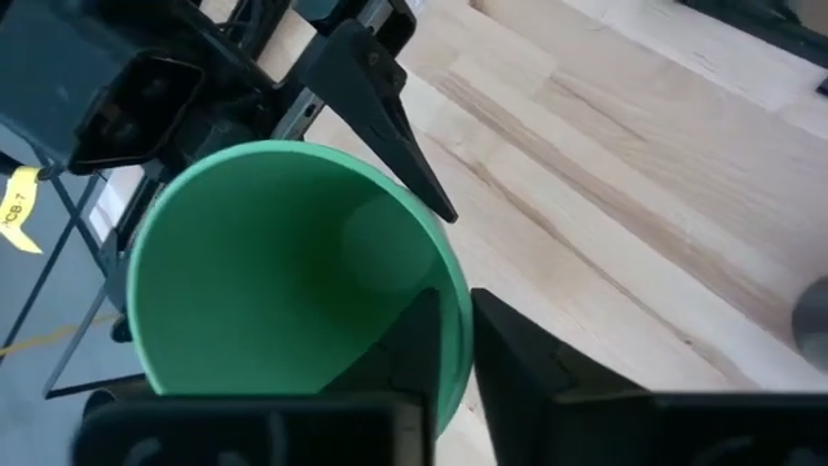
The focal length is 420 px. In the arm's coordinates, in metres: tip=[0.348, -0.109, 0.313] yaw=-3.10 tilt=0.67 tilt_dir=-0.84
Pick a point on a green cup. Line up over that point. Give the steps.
Green cup: pixel (291, 250)
Where the gripper would land: (583, 303)
Gap right in the image ≈ -0.067 m
Gap up in the image ≈ 0.021 m
Image right, in the arm's axes = (cos(yaw), sin(yaw)) = (cos(-3.10), sin(-3.10)) = (-0.999, -0.042)
Image up, in the arm's axes = (-sin(yaw), cos(yaw)) = (0.042, -0.999)
Move = gap right × image right + gap up × image up = -0.067 × (-0.999, -0.042) + 0.021 × (0.042, -0.999) = (0.068, -0.018) m
New position = tip + move = (0.348, -0.109) + (0.068, -0.018) = (0.416, -0.127) m
Length of the move = √(0.068² + (-0.018)²) = 0.070 m
Lined up before moving (within 0.02 m)? 0.070 ≥ 0.02, so no
